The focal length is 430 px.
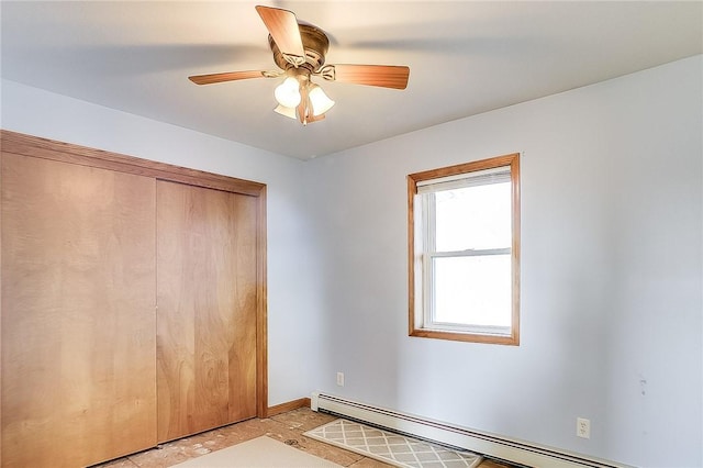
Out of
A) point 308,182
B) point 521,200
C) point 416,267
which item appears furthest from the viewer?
point 308,182

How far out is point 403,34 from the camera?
6.74 ft

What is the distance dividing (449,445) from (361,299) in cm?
131

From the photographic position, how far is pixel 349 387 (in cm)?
377

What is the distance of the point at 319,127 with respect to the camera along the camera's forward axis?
3.36 m

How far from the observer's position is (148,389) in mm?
3062

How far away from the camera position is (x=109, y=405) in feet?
9.38

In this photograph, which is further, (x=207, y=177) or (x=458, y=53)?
(x=207, y=177)

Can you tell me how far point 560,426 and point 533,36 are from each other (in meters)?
2.24

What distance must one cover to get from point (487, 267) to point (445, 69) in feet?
4.70

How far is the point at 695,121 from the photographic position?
2.28m

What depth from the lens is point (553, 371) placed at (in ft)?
8.75

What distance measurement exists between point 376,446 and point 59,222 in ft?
8.54

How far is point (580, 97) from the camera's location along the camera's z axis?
266cm

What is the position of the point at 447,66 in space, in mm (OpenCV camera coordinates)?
(536, -934, 2381)

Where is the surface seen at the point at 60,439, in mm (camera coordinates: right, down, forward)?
(-1796, 1273, 2639)

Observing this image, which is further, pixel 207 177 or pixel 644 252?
pixel 207 177

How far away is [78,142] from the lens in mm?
2783

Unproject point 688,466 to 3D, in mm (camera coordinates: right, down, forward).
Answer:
(1750, 1208, 2219)

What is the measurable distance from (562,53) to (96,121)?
9.53 feet

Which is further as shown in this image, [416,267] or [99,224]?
[416,267]

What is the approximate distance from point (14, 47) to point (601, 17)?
9.32 feet

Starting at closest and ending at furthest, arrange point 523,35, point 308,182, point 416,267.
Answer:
point 523,35, point 416,267, point 308,182
